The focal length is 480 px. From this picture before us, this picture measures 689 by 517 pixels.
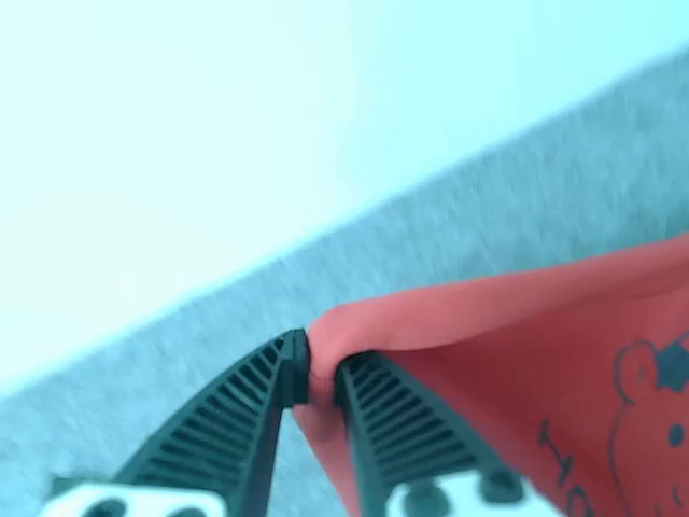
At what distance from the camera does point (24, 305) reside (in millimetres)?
404

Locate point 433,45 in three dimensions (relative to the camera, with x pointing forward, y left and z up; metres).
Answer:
(0.363, -0.067, 0.159)

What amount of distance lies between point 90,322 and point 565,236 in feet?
1.26

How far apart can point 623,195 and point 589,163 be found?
1.46 inches

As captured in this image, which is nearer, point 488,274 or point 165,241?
point 488,274

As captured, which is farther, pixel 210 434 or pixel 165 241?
pixel 165 241

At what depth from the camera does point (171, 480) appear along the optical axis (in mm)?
81

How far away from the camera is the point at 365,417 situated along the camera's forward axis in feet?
0.33

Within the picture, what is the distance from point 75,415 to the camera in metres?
0.39

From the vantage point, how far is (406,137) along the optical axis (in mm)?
388

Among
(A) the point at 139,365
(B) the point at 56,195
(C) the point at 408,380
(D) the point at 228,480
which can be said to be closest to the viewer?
(D) the point at 228,480

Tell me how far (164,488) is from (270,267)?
33.0 centimetres

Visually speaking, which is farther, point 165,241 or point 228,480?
point 165,241

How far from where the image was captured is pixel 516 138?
39.2cm

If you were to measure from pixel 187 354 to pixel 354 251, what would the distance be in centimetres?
15.5

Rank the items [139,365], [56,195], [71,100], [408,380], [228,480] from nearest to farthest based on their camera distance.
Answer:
[228,480] → [408,380] → [71,100] → [56,195] → [139,365]

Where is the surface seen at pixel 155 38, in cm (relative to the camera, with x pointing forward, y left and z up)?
(31.3, 12.0, 14.2)

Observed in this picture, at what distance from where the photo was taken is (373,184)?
1.314 feet

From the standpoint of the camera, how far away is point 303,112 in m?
0.36

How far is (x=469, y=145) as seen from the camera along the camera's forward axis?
397mm

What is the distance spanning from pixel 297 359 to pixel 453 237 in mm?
261

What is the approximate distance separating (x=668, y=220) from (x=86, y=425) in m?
0.44

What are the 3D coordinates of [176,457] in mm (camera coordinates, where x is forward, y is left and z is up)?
(86, 29, -35)
